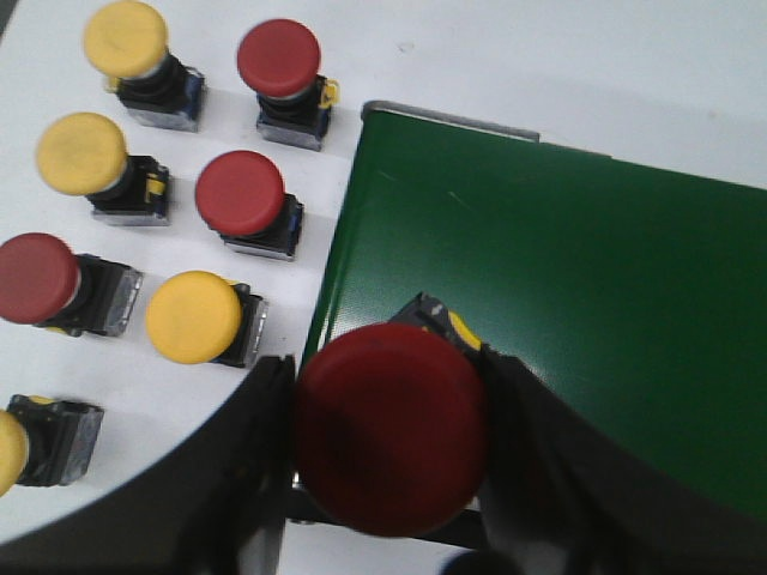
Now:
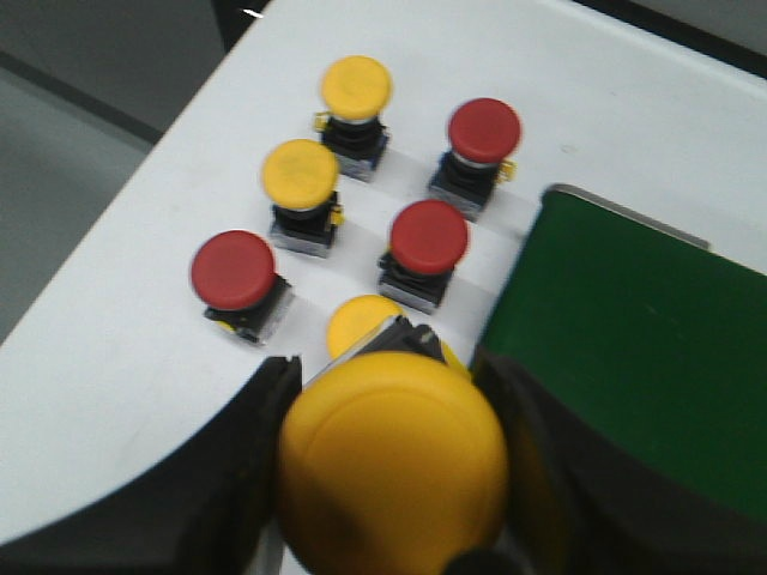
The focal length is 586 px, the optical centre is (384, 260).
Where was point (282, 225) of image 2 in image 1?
[99, 206]
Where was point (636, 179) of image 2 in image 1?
[482, 65]
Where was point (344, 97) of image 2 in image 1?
[113, 54]
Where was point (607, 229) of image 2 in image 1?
[429, 141]
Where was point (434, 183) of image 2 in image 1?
[260, 121]
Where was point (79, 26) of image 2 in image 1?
out of view
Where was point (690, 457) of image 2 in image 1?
[538, 359]
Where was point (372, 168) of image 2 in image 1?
[192, 116]
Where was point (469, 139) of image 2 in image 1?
[263, 73]
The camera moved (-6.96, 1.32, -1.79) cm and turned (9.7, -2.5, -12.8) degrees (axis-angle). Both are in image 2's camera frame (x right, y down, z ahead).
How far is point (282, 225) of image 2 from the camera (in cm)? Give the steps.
Match in image 1: (99, 206)
Lens distortion: small
Without the rotation = (99, 206) rotated by (-9.7, 2.5, 12.8) degrees = (140, 247)
Shift in x = 140 - 282 = -142 px
Pixels from centre = 140 - 384 = -244 px
Depth = (focal length × move right - pixels from centre × move ahead) / shift = (586 × (-6.96) - (-244) × (-1.79)) / (-142) = (-4078.56 - 436.76) / (-142) = -4515.32 / (-142) = 31.8 cm
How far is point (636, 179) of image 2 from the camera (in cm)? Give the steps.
Match in image 1: (482, 65)
Lens distortion: small
Without the rotation = (482, 65) rotated by (-9.7, 2.5, 12.8) degrees = (533, 196)
Shift in x = 533 - 636 = -103 px
Pixels from centre = 533 - 384 = 149 px
Depth = (focal length × move right - pixels from centre × move ahead) / shift = (586 × (-6.96) - 149 × (-1.79)) / (-103) = (-4078.56 - (-266.71)) / (-103) = -3811.85 / (-103) = 37.0 cm
